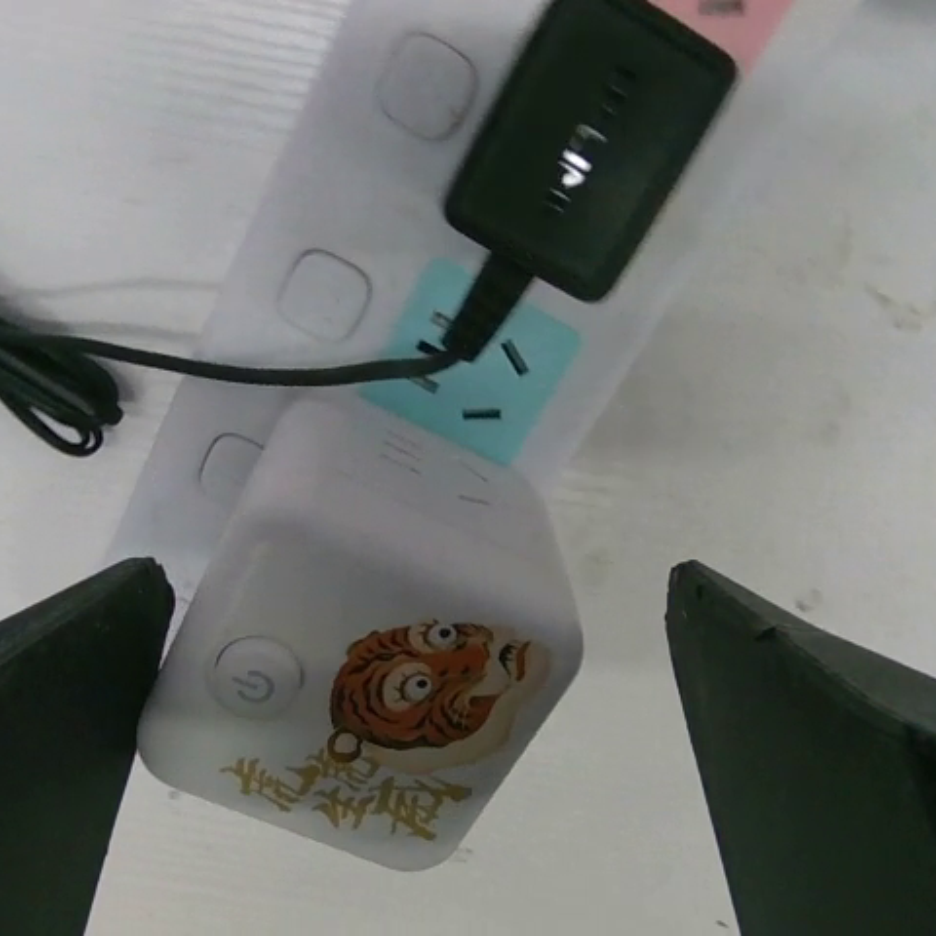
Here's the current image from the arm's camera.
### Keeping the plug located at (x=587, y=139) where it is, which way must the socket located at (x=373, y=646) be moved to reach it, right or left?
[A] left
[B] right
B

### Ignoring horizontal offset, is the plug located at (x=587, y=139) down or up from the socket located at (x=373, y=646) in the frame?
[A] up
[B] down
A

